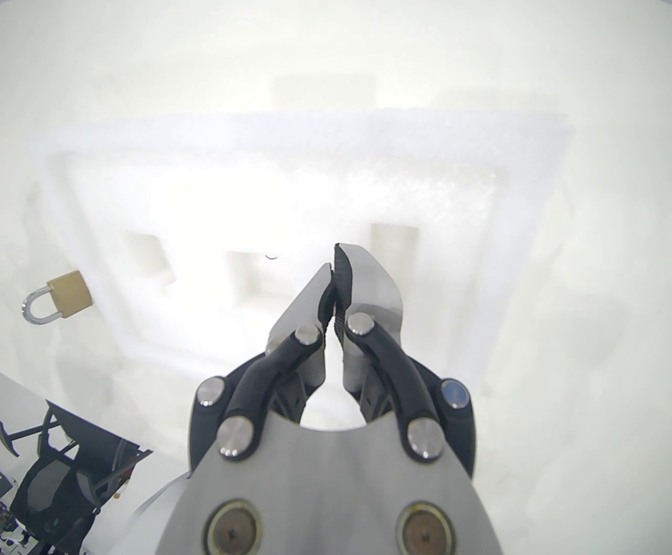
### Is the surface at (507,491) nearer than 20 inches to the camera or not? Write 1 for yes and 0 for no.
1

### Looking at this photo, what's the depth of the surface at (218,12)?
About 6 inches.

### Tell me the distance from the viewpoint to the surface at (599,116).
About 5 inches.

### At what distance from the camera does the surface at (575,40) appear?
About 5 inches.

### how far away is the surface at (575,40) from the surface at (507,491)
About 16 inches.

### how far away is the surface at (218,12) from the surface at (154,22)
About 2 inches.

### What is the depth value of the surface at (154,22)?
About 6 inches.

